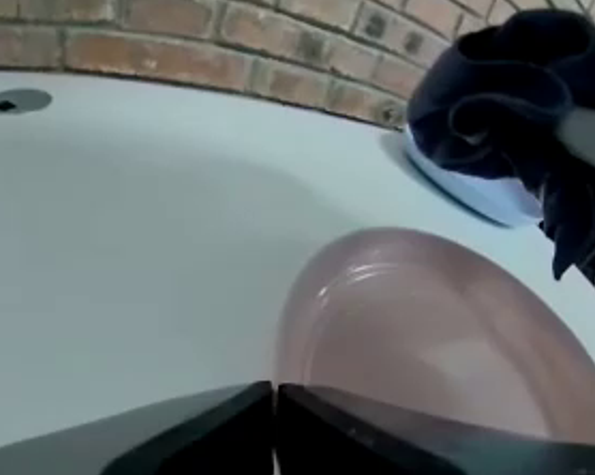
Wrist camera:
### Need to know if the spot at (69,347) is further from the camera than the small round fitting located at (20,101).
no

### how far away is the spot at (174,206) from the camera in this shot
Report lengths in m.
0.210 m

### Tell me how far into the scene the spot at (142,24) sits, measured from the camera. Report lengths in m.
0.310 m

